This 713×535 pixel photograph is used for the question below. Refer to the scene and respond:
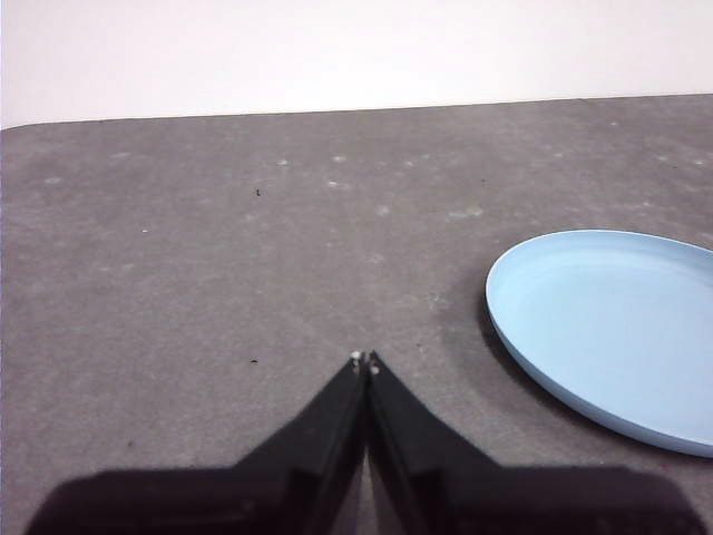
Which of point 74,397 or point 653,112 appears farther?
point 653,112

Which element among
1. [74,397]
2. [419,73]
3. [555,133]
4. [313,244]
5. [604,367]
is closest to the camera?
[74,397]

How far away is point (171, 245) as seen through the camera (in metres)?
0.413

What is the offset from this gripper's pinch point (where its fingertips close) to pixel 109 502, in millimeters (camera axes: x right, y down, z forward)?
(-27, -2, -79)

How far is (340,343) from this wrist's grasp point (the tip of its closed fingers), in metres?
0.184

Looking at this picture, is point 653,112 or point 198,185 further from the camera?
point 653,112

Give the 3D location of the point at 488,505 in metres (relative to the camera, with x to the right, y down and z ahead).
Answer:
(0.013, 0.024, 0.052)

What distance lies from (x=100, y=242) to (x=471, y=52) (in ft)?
1.917

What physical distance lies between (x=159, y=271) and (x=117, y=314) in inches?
2.11

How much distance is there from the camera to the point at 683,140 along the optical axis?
0.650 meters

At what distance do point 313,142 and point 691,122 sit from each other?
0.537 metres

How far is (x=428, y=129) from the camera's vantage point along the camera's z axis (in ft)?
2.232

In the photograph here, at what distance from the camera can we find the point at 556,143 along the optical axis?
0.641 metres

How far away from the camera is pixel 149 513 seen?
0.052 m

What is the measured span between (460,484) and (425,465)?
24 mm

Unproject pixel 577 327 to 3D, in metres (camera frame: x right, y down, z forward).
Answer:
(0.137, 0.038, 0.327)

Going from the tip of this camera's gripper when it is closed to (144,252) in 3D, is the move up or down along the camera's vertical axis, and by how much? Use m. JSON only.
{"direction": "up", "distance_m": 0.040}

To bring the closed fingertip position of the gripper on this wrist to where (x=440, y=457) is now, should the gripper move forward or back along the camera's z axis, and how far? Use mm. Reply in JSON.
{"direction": "back", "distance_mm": 52}

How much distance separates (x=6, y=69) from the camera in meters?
0.651

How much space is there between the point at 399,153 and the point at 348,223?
190 millimetres

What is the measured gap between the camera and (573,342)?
31.4cm

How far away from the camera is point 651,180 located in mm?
544

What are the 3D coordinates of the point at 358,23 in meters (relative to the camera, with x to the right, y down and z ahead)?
(-0.010, -0.339, 0.703)

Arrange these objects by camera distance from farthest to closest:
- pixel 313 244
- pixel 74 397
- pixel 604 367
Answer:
pixel 313 244
pixel 604 367
pixel 74 397

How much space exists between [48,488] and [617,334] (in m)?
0.322

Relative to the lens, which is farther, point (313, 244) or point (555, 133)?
point (555, 133)

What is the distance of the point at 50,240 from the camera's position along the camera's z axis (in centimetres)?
41.8
